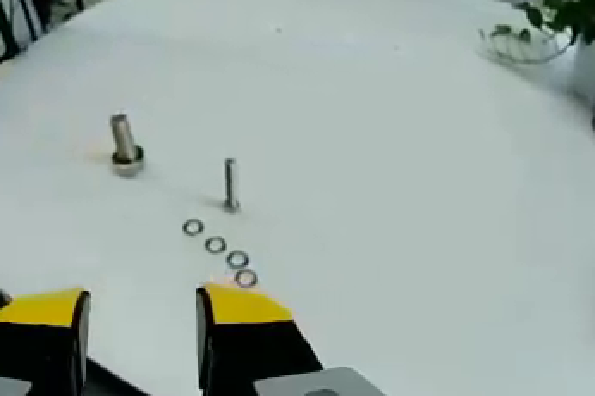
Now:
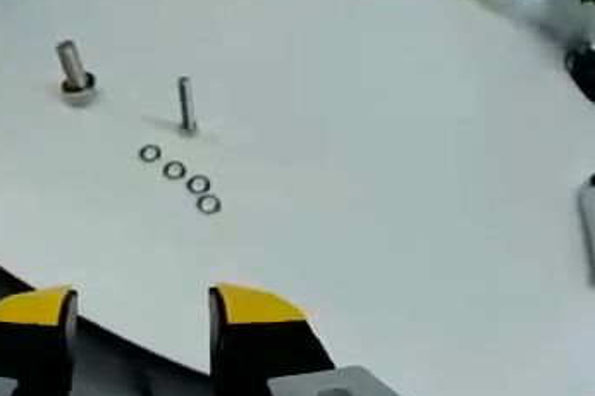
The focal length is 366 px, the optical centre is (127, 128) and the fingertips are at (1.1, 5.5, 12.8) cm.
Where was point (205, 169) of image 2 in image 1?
[245, 245]
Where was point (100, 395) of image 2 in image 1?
out of view
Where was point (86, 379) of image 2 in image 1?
out of view
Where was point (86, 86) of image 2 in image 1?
[136, 159]
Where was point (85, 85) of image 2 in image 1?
[134, 157]
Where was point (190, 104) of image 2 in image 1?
[234, 183]
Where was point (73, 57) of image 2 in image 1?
[124, 130]
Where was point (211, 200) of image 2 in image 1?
[248, 274]
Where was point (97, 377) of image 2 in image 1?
out of view
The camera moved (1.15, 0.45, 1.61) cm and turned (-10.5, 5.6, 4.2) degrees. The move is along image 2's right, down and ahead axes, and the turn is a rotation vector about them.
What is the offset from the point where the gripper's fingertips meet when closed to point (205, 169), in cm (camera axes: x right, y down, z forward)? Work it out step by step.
In image 1: (245, 245)
Lens distortion: too large to triangulate
Depth by eye ≈ 29.6 cm
Right of the camera = (x - centre x) · depth / focal length = (205 - 127) · 29.6 / 366 = 6.3 cm
Down from the camera = (y - centre y) · depth / focal length = (169 - 128) · 29.6 / 366 = 3.3 cm
From the fingertips = (right, down, depth) - fingertips = (6.3, 3.3, 29.6) - (1.1, 5.5, 12.8) = (5.2, -2.2, 16.8) cm
Between the fingers? no
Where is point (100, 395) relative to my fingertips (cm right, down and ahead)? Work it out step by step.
In image 1: out of view, so can't triangulate
Depth by eye ≈ 19.0 cm
Right of the camera ≈ -1.8 cm
Down from the camera ≈ 17.3 cm
From the fingertips = (right, down, depth) - fingertips = (-1.8, 17.3, 19.0) - (1.1, 5.5, 12.8) = (-2.9, 11.8, 6.2) cm
Between the fingers? no
